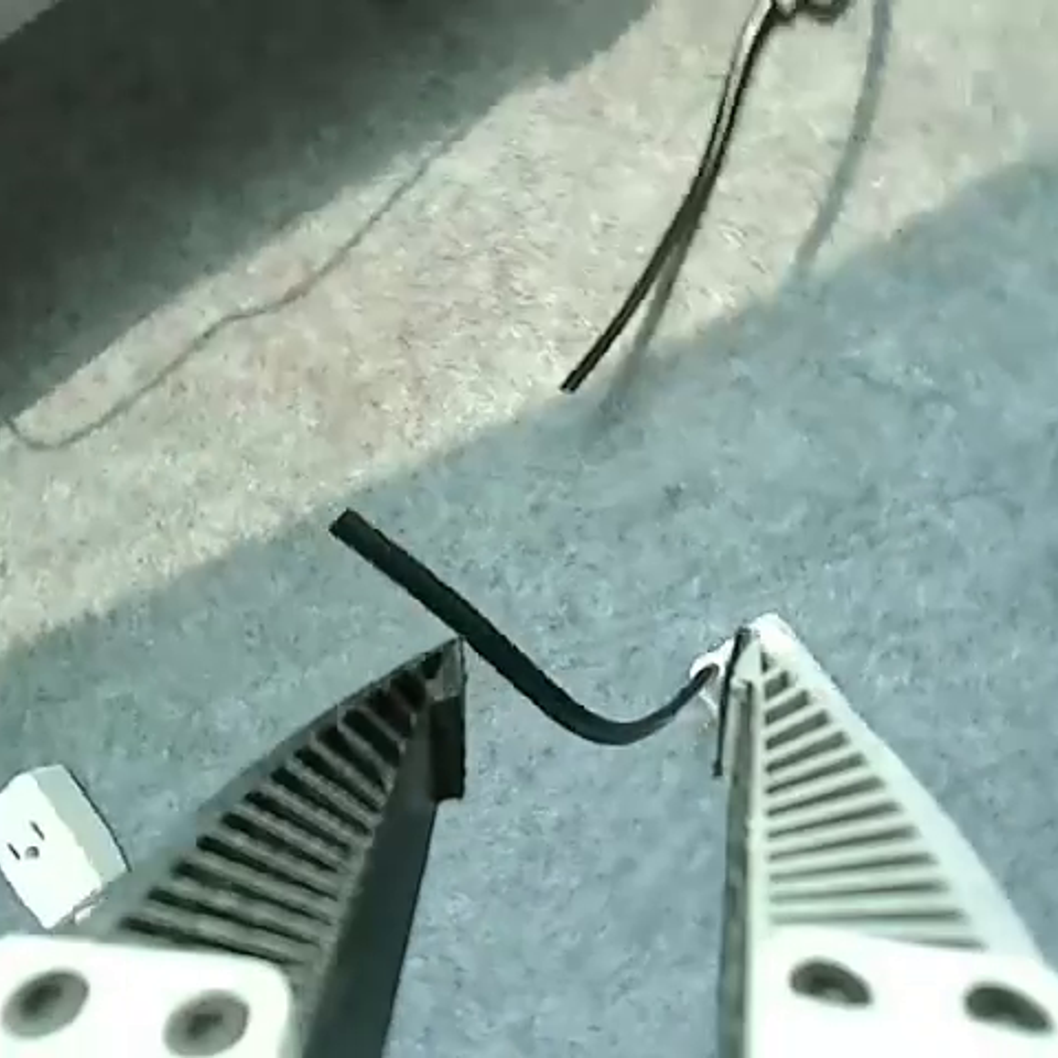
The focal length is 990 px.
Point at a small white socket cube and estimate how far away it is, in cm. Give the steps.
Pixel: (47, 843)
Endpoints: (3, 873), (93, 809)
Span in the image = √((93 − 3)² + (873 − 809)²) = 110 px
True span ≈ 3.8 cm
Distance = focal length × true span ÷ span in the image = 990 × 3.8 ÷ 110 = 34.2 cm
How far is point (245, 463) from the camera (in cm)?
33.8
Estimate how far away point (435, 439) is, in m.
0.32
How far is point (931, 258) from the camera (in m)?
0.28
